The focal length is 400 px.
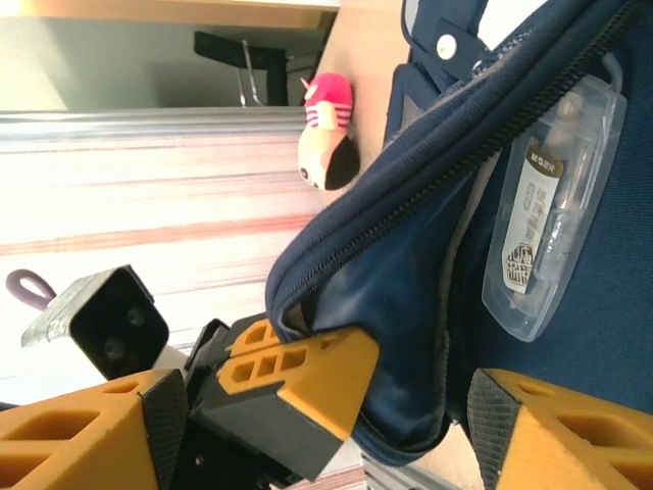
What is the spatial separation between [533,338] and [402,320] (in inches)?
3.67

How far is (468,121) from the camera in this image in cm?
10.8

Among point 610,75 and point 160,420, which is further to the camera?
point 610,75

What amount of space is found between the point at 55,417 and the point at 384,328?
0.11 metres

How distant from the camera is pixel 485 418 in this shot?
3.38 inches

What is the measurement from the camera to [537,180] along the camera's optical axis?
0.17 m

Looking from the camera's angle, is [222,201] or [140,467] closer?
[140,467]

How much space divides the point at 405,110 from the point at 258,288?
57.2 cm

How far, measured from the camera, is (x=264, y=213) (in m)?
0.85

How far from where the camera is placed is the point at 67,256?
734 millimetres

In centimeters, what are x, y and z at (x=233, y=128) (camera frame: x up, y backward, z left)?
(25.0, -87.8, 19.9)

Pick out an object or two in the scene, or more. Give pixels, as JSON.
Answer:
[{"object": "clear case", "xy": [551, 204]}]

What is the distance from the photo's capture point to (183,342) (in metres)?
0.75

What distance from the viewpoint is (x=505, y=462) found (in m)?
0.08

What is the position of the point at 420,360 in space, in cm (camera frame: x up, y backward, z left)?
(-5.1, -17.4, -4.2)

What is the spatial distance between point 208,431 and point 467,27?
0.856 ft

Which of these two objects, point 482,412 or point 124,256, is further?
point 124,256

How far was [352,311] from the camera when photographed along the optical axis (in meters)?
0.15
